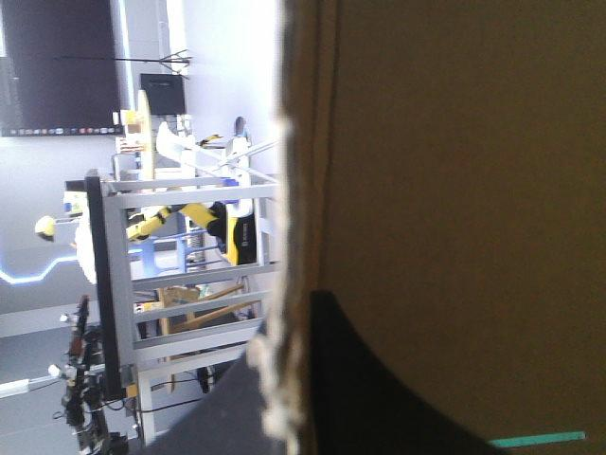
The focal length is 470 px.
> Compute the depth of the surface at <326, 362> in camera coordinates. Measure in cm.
Roughly 8.4 centimetres.
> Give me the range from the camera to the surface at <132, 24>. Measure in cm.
Roughly 414.1 centimetres.
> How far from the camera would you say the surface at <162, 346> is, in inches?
Roughly 56.9 inches.
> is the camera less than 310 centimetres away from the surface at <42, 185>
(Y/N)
N.
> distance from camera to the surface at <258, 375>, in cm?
Roughly 8.0 centimetres.
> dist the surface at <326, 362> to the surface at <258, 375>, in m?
Roughly 0.013 metres.
